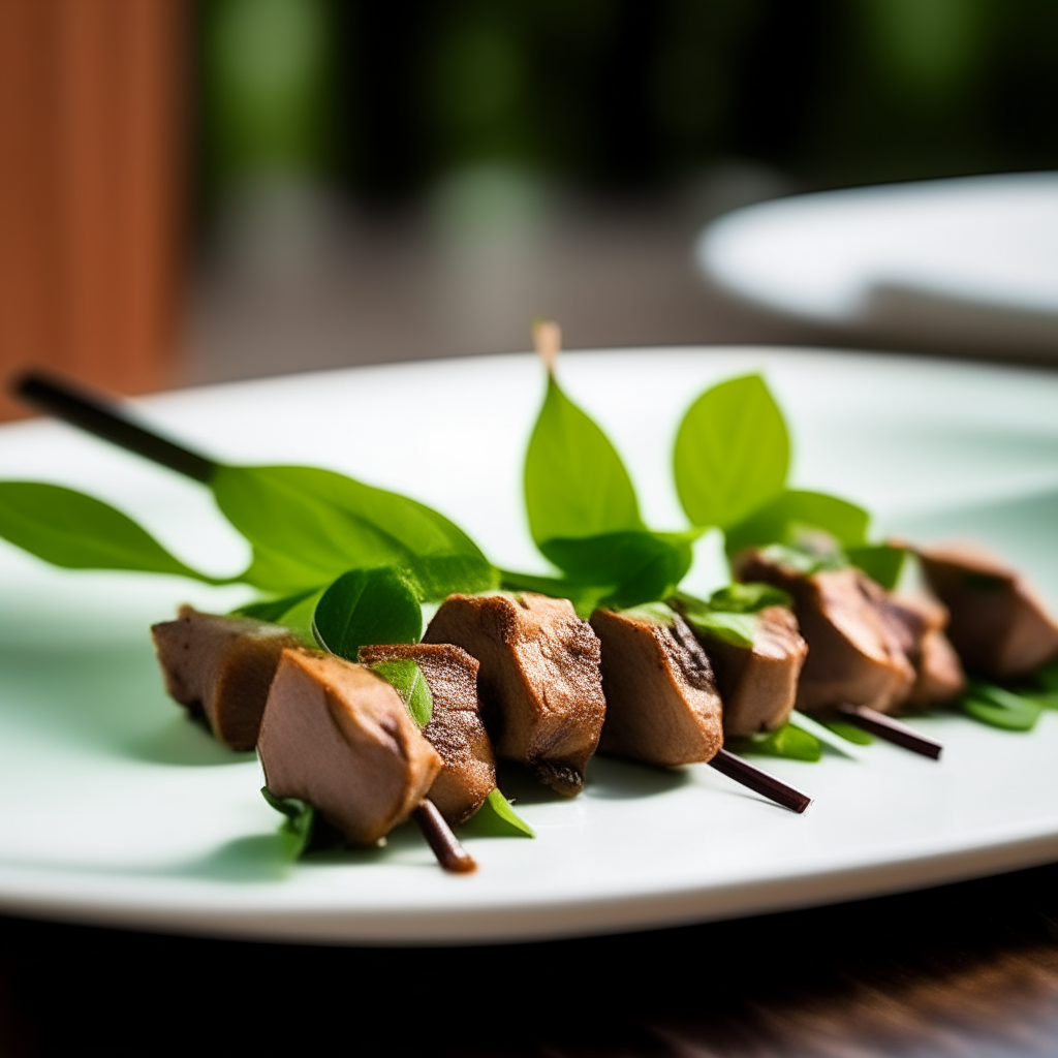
Query: The spot at pixel <1055, 729>: more than 27 cm from the lens or not?
(1) Yes
(2) No
Result: (1) Yes
Query: Give me the depth of the wooden skewer stick at <107, 423>.
(1) 95.7 cm
(2) 54.4 cm
Result: (2) 54.4 cm
Query: What's the z-distance of the green basil leaf at <343, 530> from the camera?
(1) 8.3 cm
(2) 25.7 cm
(3) 45.2 cm
(4) 14.6 cm
Result: (3) 45.2 cm
